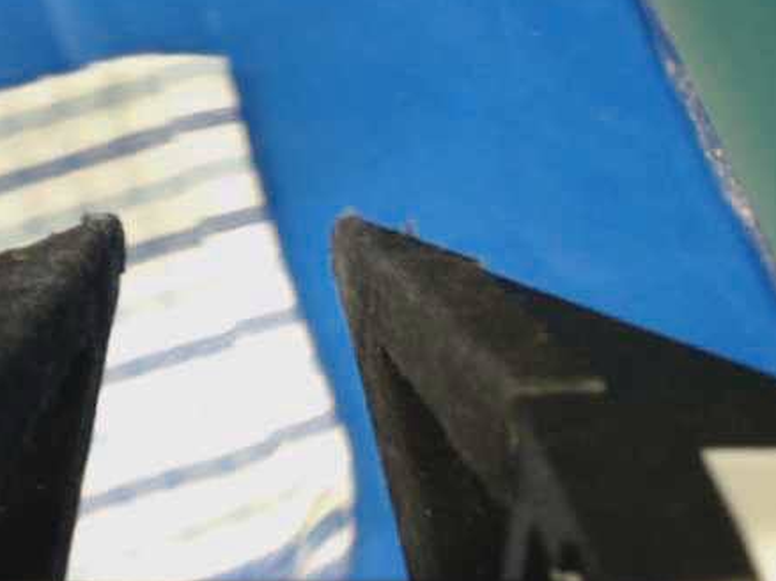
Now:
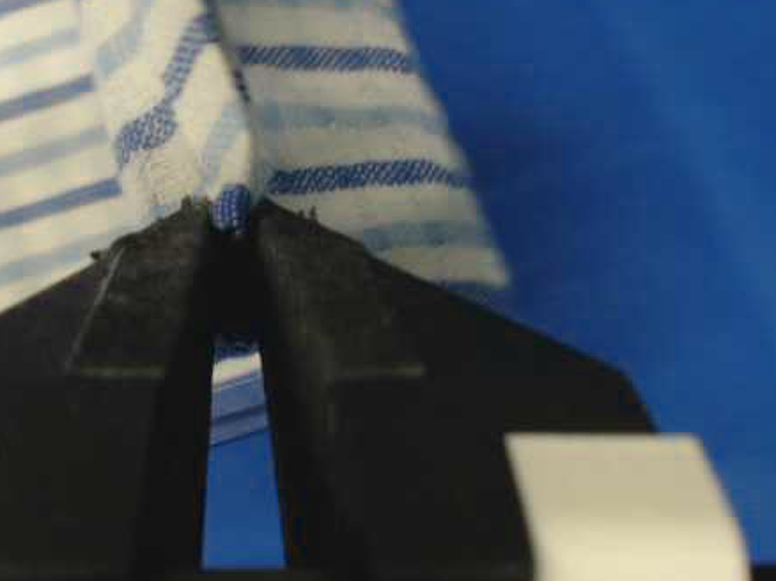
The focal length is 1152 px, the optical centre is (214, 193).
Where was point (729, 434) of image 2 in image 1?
out of view
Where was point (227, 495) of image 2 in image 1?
out of view
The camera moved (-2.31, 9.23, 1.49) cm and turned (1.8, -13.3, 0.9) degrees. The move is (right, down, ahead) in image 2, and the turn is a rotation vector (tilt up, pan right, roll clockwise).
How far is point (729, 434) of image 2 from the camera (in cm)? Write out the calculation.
In image 1: out of view, so can't triangulate
Estimated depth ~ 23.1 cm
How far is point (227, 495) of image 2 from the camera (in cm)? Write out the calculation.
In image 1: out of view, so can't triangulate
Estimated depth ~ 24.0 cm
